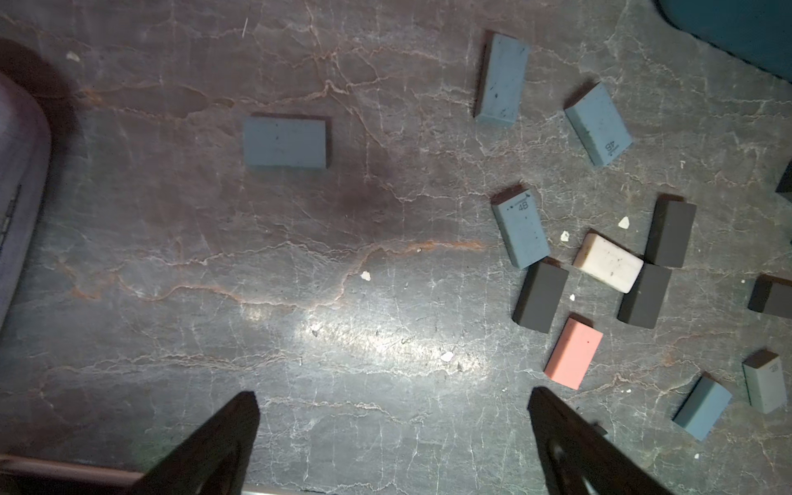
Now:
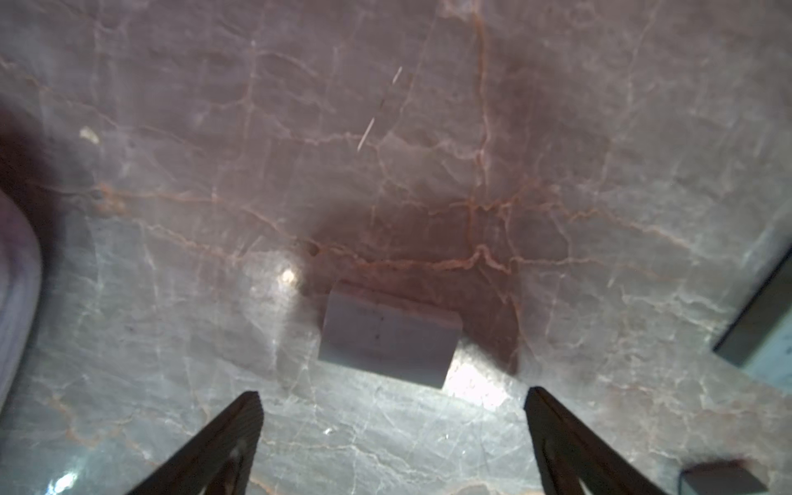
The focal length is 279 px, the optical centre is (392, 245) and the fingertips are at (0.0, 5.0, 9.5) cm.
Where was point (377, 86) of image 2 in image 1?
[245, 1]
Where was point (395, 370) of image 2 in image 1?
[298, 173]
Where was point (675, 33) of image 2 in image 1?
out of view
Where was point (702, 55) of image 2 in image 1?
out of view
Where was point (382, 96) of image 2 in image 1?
[249, 5]
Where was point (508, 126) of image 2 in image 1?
[321, 10]
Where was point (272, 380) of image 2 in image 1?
[222, 203]
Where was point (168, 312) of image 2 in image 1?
[141, 169]
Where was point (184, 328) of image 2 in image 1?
[153, 178]
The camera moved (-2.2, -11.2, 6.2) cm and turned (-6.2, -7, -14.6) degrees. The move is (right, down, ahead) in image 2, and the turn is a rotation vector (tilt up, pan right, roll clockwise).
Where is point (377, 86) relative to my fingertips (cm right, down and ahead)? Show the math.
Match in image 1: (245, 1)
Lens distortion: small, but non-square pixels can throw off triangulation
Estimated depth ≈ 8.2 cm
Right of the camera ≈ -0.4 cm
Down from the camera ≈ -4.4 cm
From the fingertips = (right, down, depth) − fingertips = (-0.4, -4.4, 8.2) − (0.0, 5.0, 9.5) = (-0.4, -9.4, -1.3) cm
If I closed now, would that point be between the fingertips? no
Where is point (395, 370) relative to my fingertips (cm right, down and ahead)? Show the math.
Match in image 1: (298, 173)
Lens distortion: small
Corrected for the turn = (298, 173) rotated by (6.2, 7, 14.6) degrees = (356, 125)
Shift in y = 125 − 370 = -245 px
Pixels from centre = 125 − 245 = -120 px
Depth = (focal length × move down − pixels from centre × move ahead) / shift = (279 × (-11.2) − (-120) × 6.2) / (-245) = (-3124.8 − (-744)) / (-245) = -2380.8 / (-245) = 9.7 cm
Right of the camera ≈ 0.1 cm
Down from the camera ≈ 4.1 cm
From the fingertips = (right, down, depth) − fingertips = (0.1, 4.1, 9.7) − (0.0, 5.0, 9.5) = (0.1, -0.9, 0.2) cm
If I closed now, would that point be between the fingertips? maybe
